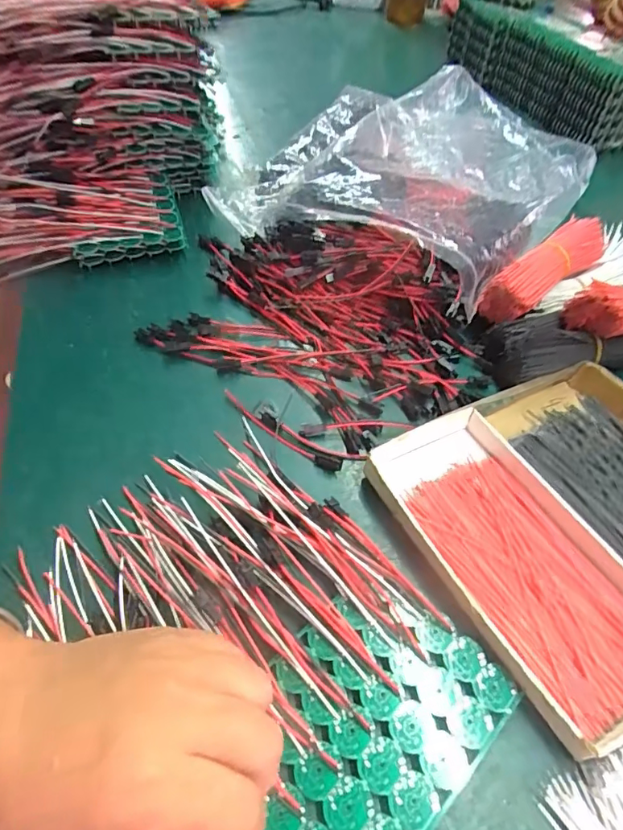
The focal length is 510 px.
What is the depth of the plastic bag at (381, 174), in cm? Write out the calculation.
Edge pixels: (206, 198), (594, 152)
Physical span ≈ 40.6 cm
Span in pixels = √((594 - 206)² + (198 - 152)²) = 391 px
Depth = focal length × physical span / span in pixels = 510 × 40.6 / 391 = 53.0 cm
